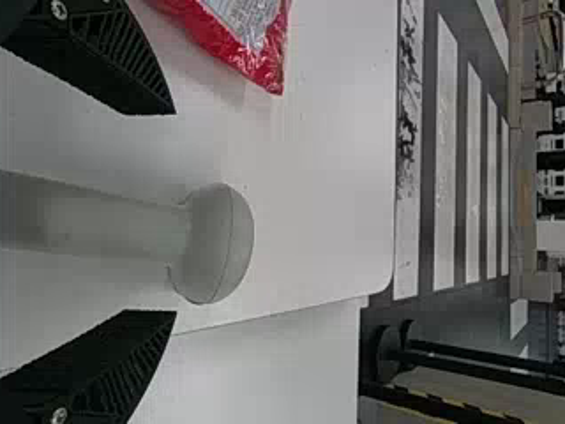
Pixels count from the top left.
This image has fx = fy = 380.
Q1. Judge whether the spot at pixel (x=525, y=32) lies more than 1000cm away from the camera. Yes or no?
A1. No

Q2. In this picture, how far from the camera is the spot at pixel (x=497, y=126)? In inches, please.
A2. Looks like 189.4in.

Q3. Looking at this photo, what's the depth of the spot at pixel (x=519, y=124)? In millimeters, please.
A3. Somewhere near 5657mm.

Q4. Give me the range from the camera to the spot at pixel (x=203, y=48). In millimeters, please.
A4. It's 255mm away.

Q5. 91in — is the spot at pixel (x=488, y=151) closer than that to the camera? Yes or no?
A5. No

